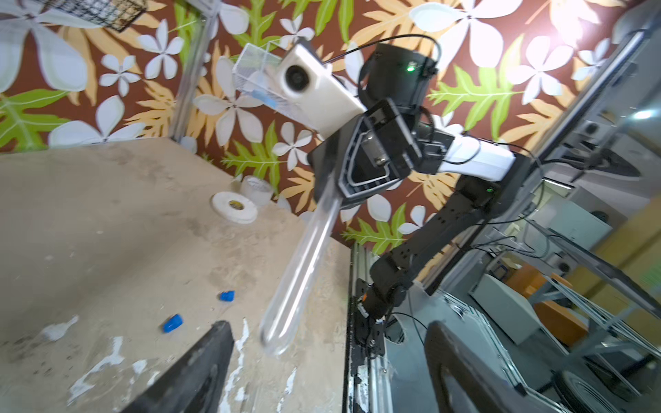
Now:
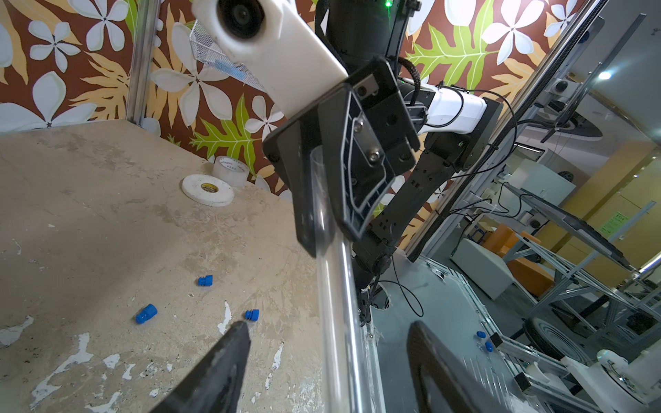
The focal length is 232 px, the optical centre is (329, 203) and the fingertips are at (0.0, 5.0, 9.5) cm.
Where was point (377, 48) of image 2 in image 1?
[401, 97]
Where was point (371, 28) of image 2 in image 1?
[397, 84]
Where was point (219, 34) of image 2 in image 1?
[284, 88]
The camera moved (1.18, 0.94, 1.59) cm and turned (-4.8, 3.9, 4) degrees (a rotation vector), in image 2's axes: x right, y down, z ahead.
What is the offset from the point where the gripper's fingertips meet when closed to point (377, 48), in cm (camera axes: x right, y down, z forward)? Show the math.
Match in image 1: (401, 97)
Lens distortion: small, but non-square pixels can throw off triangulation
Depth ≈ 19.4 cm
Right of the camera ≈ 4.0 cm
Down from the camera ≈ -12.2 cm
From the fingertips = (right, down, depth) − fingertips = (4.0, -12.2, 19.4) − (0.0, 5.0, 9.5) = (4.0, -17.2, 9.9) cm
If I closed now, would that point be between the fingertips? no
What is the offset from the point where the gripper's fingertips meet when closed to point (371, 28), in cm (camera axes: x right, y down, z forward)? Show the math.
Match in image 1: (397, 84)
Lens distortion: small, but non-square pixels can throw off triangulation
Depth ≈ 18.5 cm
Right of the camera ≈ 3.4 cm
Down from the camera ≈ -13.1 cm
From the fingertips = (right, down, depth) − fingertips = (3.4, -13.1, 18.5) − (0.0, 5.0, 9.5) = (3.4, -18.1, 9.0) cm
If I closed now, would that point be between the fingertips? no
